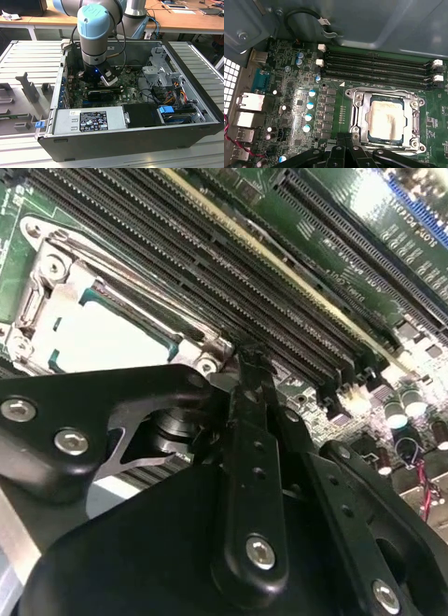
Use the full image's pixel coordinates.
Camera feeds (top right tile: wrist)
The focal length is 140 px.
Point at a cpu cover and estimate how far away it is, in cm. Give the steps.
Pixel: (383, 93)
Endpoints: (350, 121), (419, 121)
Size in the image = 419 - 350 = 69 px
Real size ~ 8.3 cm
Distance from the camera = focal length * real size / size in the image = 140 * 8.3 / 69 = 16.8 cm
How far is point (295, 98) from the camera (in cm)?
17.2
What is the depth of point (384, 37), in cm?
16.3
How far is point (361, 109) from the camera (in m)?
0.166
